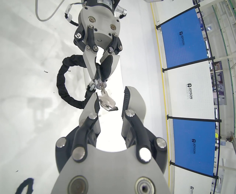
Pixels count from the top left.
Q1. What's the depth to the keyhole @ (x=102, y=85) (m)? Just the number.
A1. 0.155

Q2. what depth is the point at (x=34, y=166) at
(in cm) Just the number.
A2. 27.0

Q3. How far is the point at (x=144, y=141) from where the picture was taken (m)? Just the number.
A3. 0.064

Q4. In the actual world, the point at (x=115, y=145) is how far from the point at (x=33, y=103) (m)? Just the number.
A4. 0.442

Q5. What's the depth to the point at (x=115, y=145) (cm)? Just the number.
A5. 50.5

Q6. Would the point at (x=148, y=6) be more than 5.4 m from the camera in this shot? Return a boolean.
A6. false

